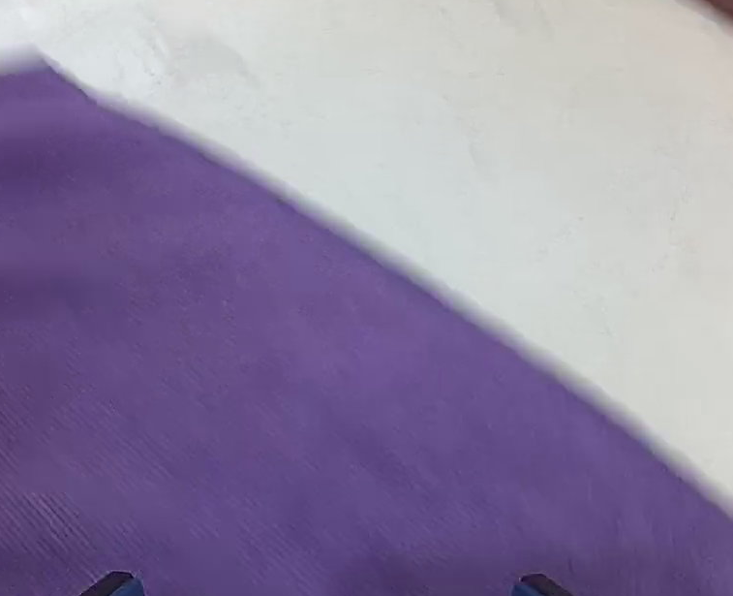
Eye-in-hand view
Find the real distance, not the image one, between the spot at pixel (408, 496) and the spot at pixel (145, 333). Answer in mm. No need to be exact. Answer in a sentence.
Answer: My estimate is 91 mm.
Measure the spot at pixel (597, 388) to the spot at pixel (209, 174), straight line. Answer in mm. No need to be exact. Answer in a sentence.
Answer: It's about 152 mm.
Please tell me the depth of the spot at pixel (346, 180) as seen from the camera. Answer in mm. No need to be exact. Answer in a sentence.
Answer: I'd estimate 259 mm.
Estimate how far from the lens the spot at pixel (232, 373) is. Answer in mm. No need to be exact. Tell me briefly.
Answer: Maybe 202 mm.
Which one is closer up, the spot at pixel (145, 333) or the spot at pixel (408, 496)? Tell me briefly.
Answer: the spot at pixel (408, 496)
